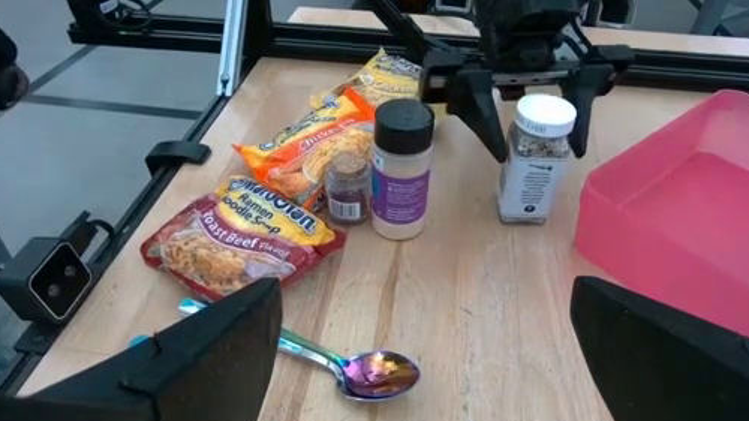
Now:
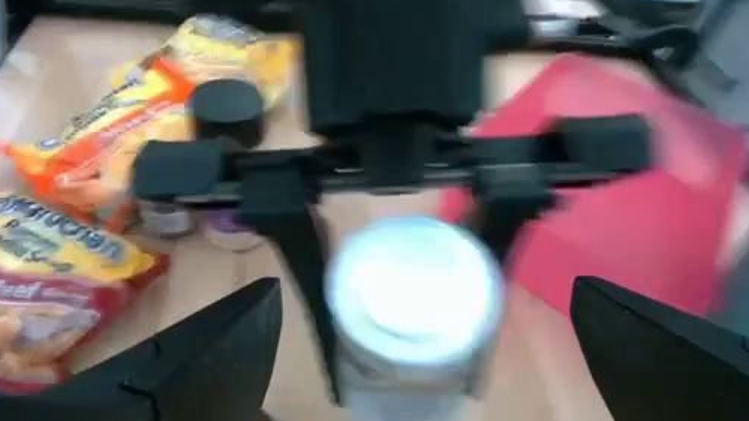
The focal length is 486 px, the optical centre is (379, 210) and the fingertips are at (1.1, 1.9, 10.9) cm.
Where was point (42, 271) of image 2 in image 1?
[261, 231]
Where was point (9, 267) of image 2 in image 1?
[240, 226]
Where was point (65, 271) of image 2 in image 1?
[275, 233]
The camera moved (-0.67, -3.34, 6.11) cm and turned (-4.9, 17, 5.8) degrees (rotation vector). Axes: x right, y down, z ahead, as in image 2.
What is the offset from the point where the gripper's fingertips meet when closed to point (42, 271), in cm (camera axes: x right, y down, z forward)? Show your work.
In image 1: (261, 231)
Lens distortion: small
With the camera's turn undone = (261, 231) rotated by (4.9, -17, -5.8) degrees = (93, 210)
Disparity in y = 210 - 271 = -61 px
Pixels from centre = 210 - 210 = 0 px
Depth = (focal length * move down - pixels from centre * move ahead) / disparity = (486 * (-3.34) - 0 * 6.11) / (-61) = (-1623.24 - 0) / (-61) = -1623.24 / (-61) = 26.6 cm
Right of the camera ~ -18.7 cm
Down from the camera ~ 3.4 cm
Offset = (right, down, depth) - fingertips = (-18.7, 3.4, 26.6) - (1.1, 1.9, 10.9) = (-19.8, 1.5, 15.7) cm
Would closing now pinch that exact spot? no
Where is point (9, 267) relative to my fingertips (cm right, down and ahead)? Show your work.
In image 1: (240, 226)
Lens distortion: small
With the camera's turn undone = (240, 226) rotated by (4.9, -17, -5.8) degrees = (65, 208)
Disparity in y = 208 - 267 = -59 px
Pixels from centre = 208 - 210 = -2 px
Depth = (focal length * move down - pixels from centre * move ahead) / disparity = (486 * (-3.34) - (-2) * 6.11) / (-59) = (-1623.24 - (-12.22)) / (-59) = -1611.02 / (-59) = 27.3 cm
Right of the camera ~ -21.0 cm
Down from the camera ~ 3.2 cm
Offset = (right, down, depth) - fingertips = (-21.0, 3.2, 27.3) - (1.1, 1.9, 10.9) = (-22.1, 1.3, 16.4) cm
Would closing now pinch that exact spot? no
